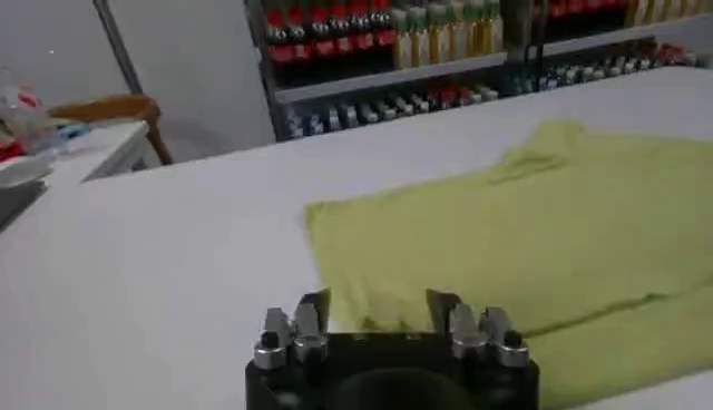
How far into the scene is the spot at pixel <296, 68>, counting from the camera?
The picture puts the spot at pixel <296, 68> at a depth of 129.9 cm.

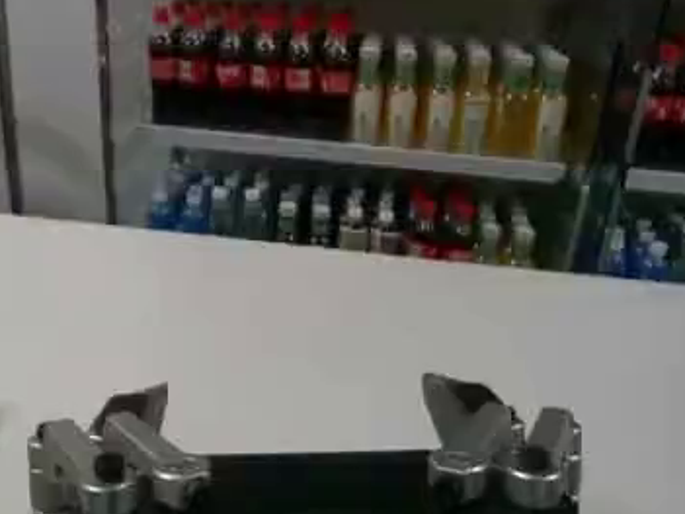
How far into the scene is the spot at pixel <531, 71>, counting from the camera?
The picture puts the spot at pixel <531, 71> at a depth of 129.4 cm.

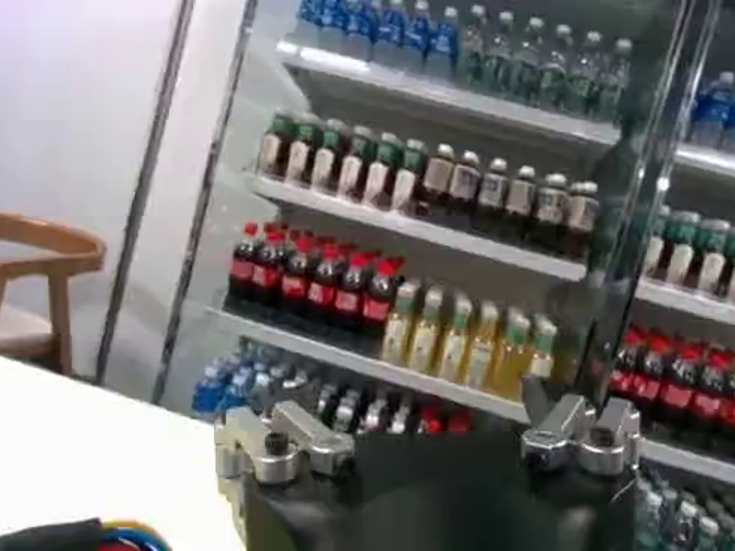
How far into the scene is the spot at pixel <520, 101>, counting from the camera?
The picture puts the spot at pixel <520, 101> at a depth of 120.9 cm.

